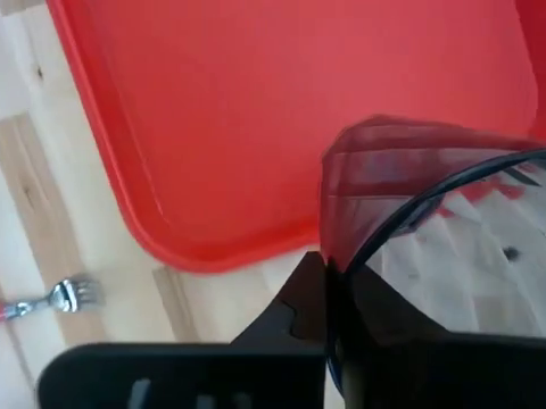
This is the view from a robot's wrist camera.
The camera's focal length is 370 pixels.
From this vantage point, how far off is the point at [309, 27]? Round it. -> 0.28 meters.
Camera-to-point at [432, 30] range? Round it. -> 0.28 meters.
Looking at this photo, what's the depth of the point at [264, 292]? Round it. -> 0.30 meters.
